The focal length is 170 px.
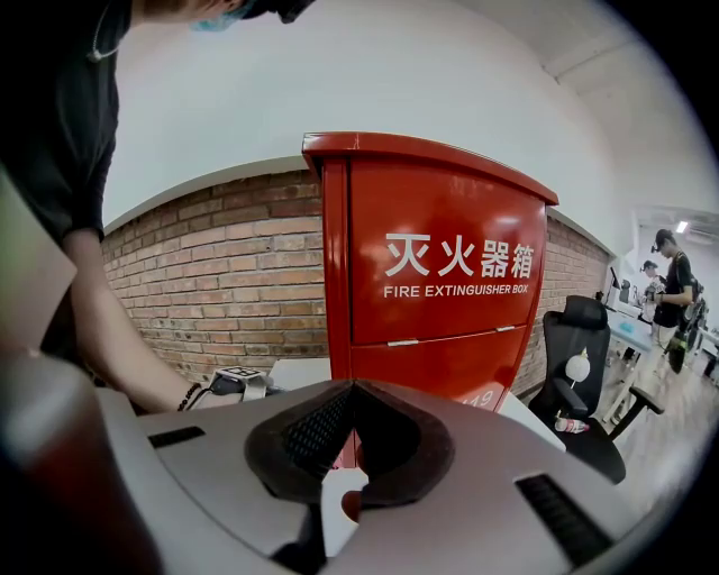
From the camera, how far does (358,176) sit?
141 mm

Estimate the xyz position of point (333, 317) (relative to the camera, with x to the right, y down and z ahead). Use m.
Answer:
(-0.024, 0.023, 0.172)

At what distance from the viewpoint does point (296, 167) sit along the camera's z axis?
43.0cm

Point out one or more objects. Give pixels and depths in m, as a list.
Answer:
- fire extinguisher box [439,224]: 0.155 m

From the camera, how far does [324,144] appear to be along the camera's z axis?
0.122 meters

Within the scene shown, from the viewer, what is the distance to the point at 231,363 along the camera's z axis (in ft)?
2.076

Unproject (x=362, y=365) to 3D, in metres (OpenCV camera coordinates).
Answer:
(0.007, 0.081, 0.188)

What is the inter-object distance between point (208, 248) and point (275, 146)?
443 mm

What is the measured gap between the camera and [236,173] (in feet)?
1.268

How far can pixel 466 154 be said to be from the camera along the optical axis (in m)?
0.130

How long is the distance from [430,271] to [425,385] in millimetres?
153

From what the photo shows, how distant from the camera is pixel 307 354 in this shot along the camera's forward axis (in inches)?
25.69

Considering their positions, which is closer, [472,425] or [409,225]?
[472,425]

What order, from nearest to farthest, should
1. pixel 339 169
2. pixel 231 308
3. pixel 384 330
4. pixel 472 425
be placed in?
pixel 472 425 < pixel 339 169 < pixel 384 330 < pixel 231 308

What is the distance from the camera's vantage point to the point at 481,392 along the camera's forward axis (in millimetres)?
226

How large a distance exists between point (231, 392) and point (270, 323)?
444 mm

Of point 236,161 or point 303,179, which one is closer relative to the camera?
point 236,161

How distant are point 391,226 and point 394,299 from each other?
0.073 metres
